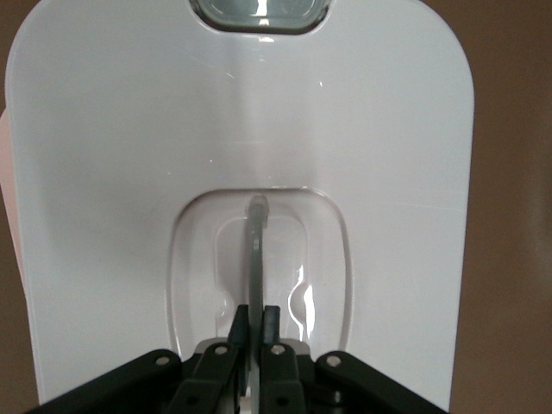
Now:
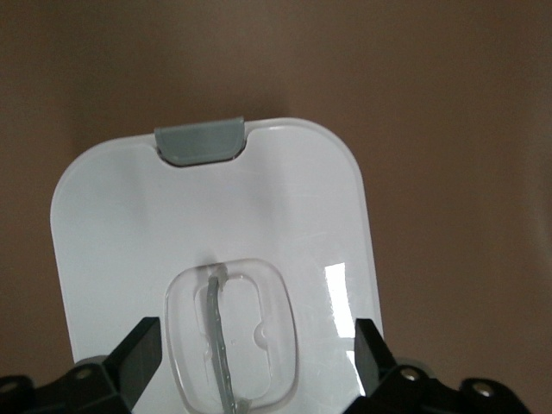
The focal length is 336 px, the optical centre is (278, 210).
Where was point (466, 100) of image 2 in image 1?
[482, 61]
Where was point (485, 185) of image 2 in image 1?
[484, 158]
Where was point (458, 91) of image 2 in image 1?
[475, 49]
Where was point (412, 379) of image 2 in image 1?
on the gripper
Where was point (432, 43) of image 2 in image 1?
out of view
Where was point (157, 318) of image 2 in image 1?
on the gripper
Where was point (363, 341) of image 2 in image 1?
on the gripper
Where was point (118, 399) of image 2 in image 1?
on the gripper
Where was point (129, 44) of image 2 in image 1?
out of view
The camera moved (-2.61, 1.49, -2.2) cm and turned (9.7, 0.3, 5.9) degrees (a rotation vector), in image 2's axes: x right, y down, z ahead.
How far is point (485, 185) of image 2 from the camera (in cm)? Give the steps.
In image 1: (484, 158)
Lens distortion: small
With the camera's turn undone = (484, 158) rotated by (-9.7, -0.3, -5.9) degrees = (475, 195)
Disparity in x = 475 - 485 = -10 px
Pixels from centre = 475 - 278 = 197 px
Depth = (focal length × move right - pixels from centre × move ahead) / disparity = (336 × (-2.61) - 197 × (-2.2)) / (-10) = (-876.96 - (-433.4)) / (-10) = -443.56 / (-10) = 44.4 cm
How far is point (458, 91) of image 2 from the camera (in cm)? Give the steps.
In image 1: (475, 49)
Lens distortion: small
With the camera's turn undone = (475, 49) rotated by (-9.7, -0.3, -5.9) degrees = (446, 97)
Disparity in x = 446 - 458 = -12 px
Pixels from centre = 446 - 278 = 168 px
Depth = (focal length × move right - pixels from centre × move ahead) / disparity = (336 × (-2.61) - 168 × (-2.2)) / (-12) = (-876.96 - (-369.6)) / (-12) = -507.36 / (-12) = 42.3 cm
